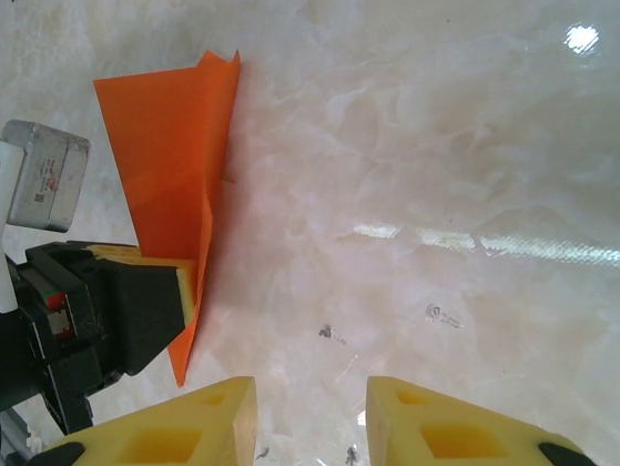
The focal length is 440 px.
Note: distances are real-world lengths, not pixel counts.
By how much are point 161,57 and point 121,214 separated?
12.3cm

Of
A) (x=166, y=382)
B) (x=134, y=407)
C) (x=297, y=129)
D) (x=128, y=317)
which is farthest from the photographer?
(x=134, y=407)

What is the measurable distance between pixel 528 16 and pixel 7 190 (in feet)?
0.65

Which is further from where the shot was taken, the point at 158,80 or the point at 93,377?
the point at 158,80

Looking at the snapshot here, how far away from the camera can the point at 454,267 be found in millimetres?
169

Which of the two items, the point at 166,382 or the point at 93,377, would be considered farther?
the point at 166,382

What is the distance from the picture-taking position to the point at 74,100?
15.98 inches

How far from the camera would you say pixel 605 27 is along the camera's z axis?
0.14m

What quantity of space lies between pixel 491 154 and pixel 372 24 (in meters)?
0.08

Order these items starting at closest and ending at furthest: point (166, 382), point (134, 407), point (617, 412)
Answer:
point (617, 412)
point (166, 382)
point (134, 407)

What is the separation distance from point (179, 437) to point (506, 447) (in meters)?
0.05

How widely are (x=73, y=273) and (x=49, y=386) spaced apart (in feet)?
0.16

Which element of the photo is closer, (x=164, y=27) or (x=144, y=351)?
(x=144, y=351)

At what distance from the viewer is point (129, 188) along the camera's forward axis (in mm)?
231

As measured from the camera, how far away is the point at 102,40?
371 millimetres

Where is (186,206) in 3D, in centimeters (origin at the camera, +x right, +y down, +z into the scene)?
(-6.9, -1.5, 24.6)

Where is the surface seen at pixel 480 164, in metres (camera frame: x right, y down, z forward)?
(0.064, -0.026, 0.163)

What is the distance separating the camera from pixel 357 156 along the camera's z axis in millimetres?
199

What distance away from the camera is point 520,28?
15.5 cm

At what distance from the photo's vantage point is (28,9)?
19.65 inches

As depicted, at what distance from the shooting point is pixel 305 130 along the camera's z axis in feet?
0.72

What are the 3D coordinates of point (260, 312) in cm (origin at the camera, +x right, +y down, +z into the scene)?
(-2.7, 4.3, 23.7)
